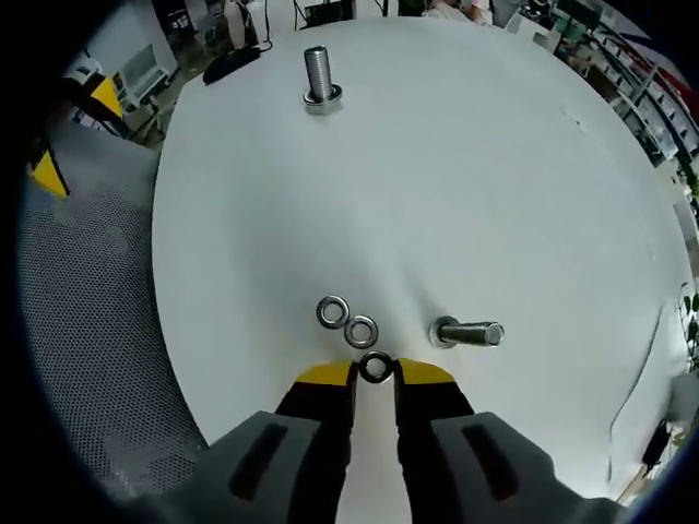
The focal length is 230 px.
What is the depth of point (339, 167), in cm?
16.4
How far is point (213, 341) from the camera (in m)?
0.128
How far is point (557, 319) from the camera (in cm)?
12.6
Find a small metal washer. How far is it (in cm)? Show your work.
Pixel: (331, 300)
Edge pixels: (333, 296), (333, 329)
Apparent size = 329 − 296 = 33 px
True size ≈ 2.0 cm
Distance from the camera = focal length × true size / apparent size = 230 × 2.0 / 33 = 13.9 cm
